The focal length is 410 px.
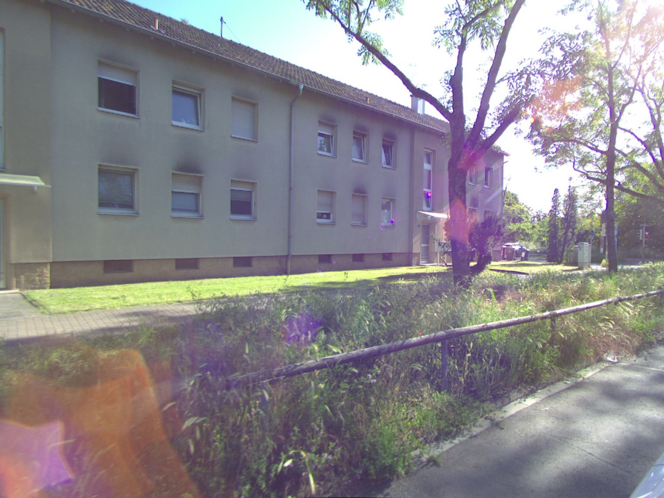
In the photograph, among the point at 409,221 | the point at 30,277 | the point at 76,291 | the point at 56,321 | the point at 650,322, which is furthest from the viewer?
the point at 409,221

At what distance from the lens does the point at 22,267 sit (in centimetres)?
1054

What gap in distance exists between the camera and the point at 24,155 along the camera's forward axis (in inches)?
411

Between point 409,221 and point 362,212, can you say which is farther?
point 409,221

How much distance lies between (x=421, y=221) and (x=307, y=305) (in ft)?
49.9

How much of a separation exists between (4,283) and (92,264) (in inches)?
75.5

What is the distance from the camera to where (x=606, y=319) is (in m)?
6.41

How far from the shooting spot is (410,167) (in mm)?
20899

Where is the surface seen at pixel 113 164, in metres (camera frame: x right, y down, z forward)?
(-6.26, -2.34, 12.15)

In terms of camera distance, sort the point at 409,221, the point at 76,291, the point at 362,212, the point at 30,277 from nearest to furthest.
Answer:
the point at 76,291 < the point at 30,277 < the point at 362,212 < the point at 409,221

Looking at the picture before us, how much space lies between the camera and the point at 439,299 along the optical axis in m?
6.97

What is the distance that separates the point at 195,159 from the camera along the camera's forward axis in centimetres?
1352

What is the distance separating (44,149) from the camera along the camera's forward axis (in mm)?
10678

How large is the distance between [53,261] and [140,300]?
420 centimetres

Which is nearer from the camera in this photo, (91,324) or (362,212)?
(91,324)

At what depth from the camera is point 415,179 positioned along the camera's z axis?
20.9 metres

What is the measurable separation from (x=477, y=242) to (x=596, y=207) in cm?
3978

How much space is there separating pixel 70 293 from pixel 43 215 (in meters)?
2.55

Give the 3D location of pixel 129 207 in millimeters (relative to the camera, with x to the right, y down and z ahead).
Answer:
(-5992, -1179, 12509)

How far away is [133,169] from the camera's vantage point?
12.5 m

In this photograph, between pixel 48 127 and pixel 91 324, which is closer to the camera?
pixel 91 324

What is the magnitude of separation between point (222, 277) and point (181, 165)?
3.65 m

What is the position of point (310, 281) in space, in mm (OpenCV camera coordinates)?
(-623, 939, 12518)
